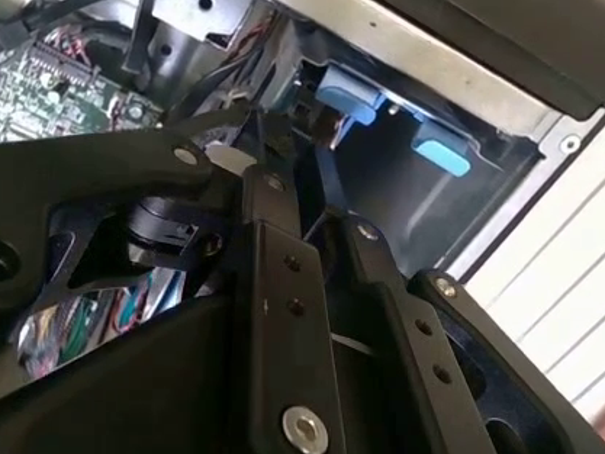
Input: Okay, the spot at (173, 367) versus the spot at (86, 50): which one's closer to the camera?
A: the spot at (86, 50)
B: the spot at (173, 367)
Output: B
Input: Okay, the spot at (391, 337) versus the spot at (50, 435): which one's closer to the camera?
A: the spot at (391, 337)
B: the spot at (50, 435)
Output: B
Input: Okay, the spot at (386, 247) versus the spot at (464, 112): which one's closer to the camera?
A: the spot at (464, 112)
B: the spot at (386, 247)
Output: B
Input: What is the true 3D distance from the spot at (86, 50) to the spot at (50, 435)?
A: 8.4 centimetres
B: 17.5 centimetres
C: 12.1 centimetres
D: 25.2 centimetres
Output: D
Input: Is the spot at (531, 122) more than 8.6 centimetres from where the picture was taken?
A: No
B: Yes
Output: B
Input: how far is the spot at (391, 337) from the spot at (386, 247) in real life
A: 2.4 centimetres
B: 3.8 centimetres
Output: B
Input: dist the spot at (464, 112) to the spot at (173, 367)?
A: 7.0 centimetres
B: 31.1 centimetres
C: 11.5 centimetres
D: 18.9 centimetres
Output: C
